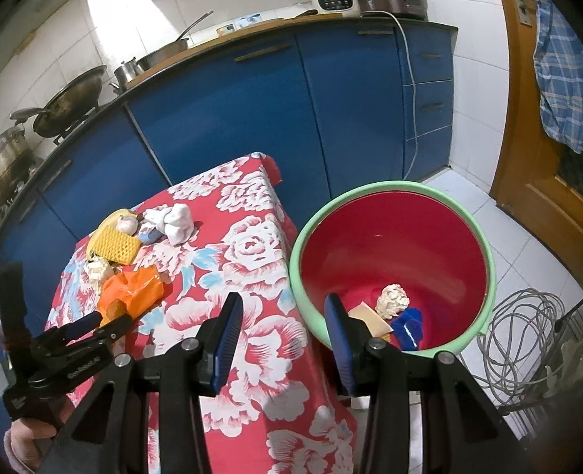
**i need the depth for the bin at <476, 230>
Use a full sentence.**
In this image, the depth of the bin at <476, 230> is roughly 227 millimeters.

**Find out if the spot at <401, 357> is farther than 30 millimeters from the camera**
yes

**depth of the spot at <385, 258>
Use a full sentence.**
The distance from the camera to the spot at <385, 258> comes out to 400 millimeters.

